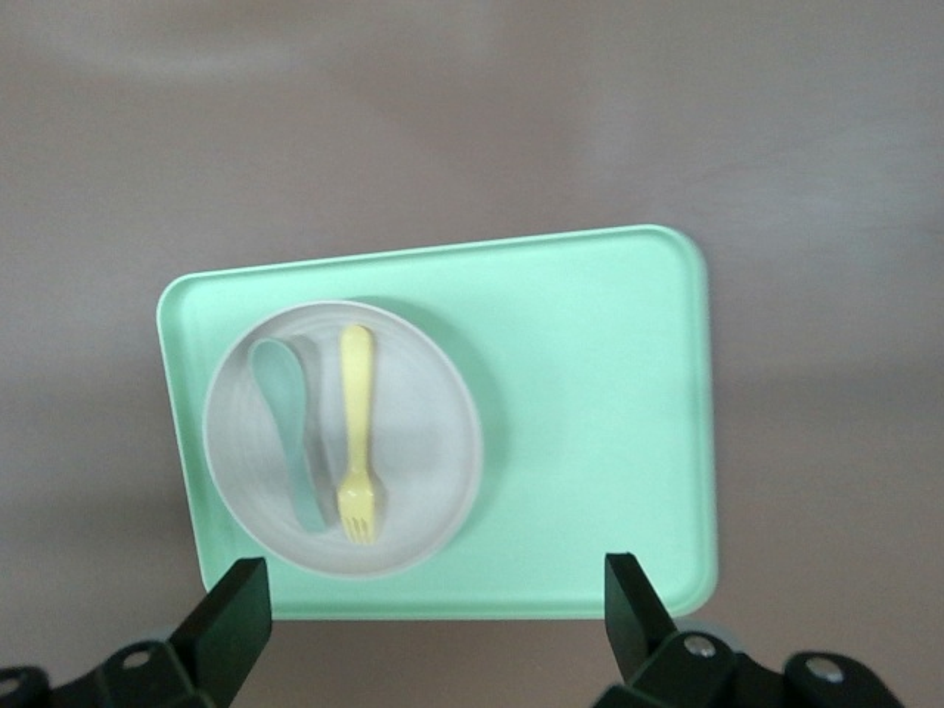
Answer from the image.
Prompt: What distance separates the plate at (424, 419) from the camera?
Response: 15.7 inches

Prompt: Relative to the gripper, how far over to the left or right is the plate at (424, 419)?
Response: left: 0.9 inches

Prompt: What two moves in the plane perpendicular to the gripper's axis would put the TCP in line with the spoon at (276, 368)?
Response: left: 4.9 inches, then up: 1.0 inches

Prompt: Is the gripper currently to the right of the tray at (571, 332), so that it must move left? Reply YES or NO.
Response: NO

